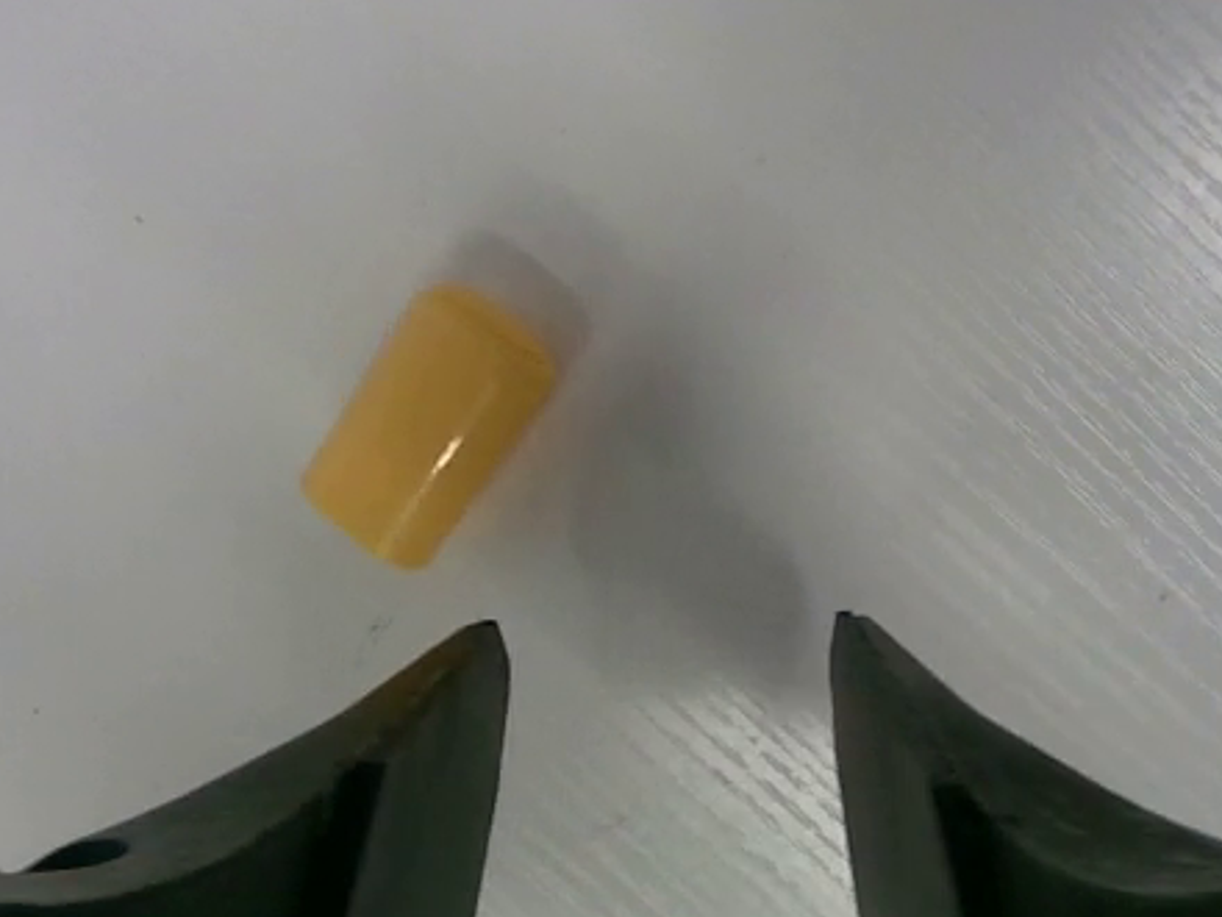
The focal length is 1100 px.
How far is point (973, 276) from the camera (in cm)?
15.1
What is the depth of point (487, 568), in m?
0.17
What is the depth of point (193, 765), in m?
0.20
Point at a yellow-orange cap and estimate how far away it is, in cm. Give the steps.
Pixel: (462, 373)
Edges: (349, 533), (509, 309)
Size in pixels = √((509 - 349)² + (533 - 309)²) = 275 px
Actual size ≈ 4.0 cm
Depth = focal length · actual size / size in pixels = 1100 · 4.0 / 275 = 16.0 cm
